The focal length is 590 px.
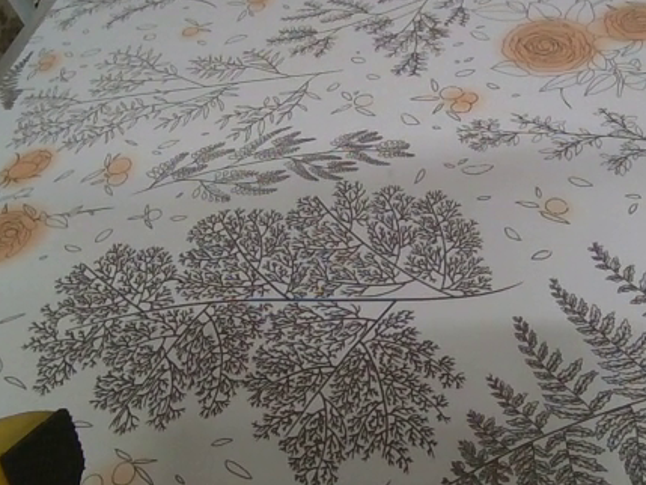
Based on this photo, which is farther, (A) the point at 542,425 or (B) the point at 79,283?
(B) the point at 79,283

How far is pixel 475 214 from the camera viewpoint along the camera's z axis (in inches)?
7.96

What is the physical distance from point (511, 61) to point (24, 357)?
0.727 feet

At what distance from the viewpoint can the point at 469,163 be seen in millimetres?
217

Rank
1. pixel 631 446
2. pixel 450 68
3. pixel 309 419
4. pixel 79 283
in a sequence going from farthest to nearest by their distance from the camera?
pixel 450 68
pixel 79 283
pixel 309 419
pixel 631 446

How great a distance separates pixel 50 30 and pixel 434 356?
0.294 meters

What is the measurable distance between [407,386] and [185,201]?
116 millimetres

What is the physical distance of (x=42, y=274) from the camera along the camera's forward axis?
0.223m

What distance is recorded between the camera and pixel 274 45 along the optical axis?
288 millimetres

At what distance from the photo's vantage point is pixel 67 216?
0.786 feet

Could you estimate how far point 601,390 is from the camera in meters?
0.158

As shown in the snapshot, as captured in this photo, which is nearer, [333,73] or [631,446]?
[631,446]

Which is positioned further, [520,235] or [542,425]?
[520,235]

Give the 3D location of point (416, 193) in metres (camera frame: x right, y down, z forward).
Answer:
(0.034, -0.018, 0.213)

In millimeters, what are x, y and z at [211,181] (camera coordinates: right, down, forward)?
(-44, -25, 237)

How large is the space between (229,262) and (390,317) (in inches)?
2.44

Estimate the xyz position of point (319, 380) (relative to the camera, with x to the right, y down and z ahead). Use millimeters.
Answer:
(-1, 41, 176)

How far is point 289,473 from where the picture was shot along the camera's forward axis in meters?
0.161

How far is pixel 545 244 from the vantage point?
0.189 metres

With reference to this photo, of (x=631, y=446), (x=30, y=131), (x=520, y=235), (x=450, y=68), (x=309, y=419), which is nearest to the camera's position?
(x=631, y=446)

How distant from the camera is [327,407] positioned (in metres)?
0.170

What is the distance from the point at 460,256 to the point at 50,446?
13.6cm

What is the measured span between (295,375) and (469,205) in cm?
8.4
